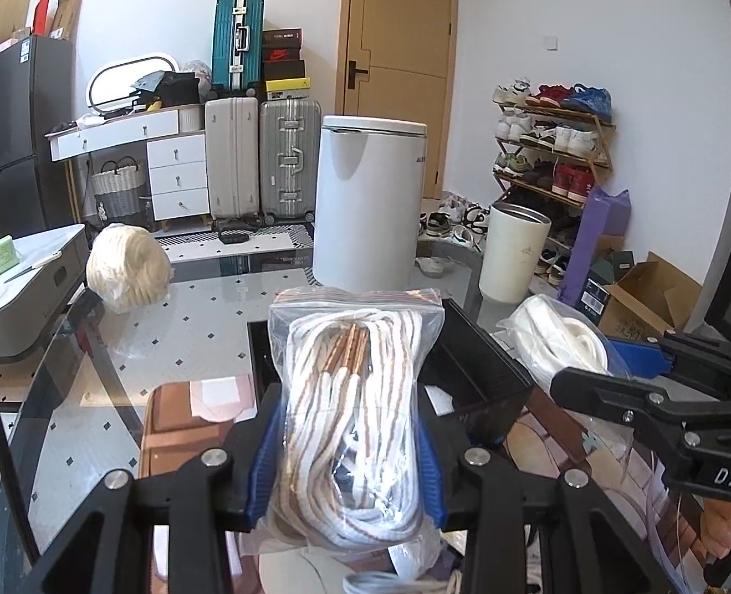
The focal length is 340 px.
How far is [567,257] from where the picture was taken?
56.81 inches

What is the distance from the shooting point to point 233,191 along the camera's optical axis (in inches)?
68.88

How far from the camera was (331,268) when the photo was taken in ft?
1.439

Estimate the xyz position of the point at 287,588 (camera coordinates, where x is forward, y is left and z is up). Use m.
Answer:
(0.137, 0.042, -0.166)

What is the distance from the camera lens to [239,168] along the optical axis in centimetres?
169.3

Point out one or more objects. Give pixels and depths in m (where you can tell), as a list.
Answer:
- grey side table (0, 291)
- tall white bin (369, 202): 0.382 m
- cream tumbler (513, 252): 0.395 m
- black open box (482, 374): 0.250 m

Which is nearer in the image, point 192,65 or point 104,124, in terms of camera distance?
point 104,124

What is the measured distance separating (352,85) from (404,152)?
2.147m

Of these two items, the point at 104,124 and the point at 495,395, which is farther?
the point at 104,124

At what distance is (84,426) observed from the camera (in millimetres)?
204

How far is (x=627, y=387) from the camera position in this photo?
103mm

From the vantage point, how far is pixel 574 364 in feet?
0.428

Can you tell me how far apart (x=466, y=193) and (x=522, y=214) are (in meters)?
2.151

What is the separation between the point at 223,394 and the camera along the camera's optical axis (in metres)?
0.265

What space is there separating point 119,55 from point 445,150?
2539mm

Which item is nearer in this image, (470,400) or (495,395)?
(495,395)

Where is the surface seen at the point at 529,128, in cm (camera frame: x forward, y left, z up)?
(145.5, -85.4, 86.8)

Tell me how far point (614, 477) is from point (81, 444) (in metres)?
0.454
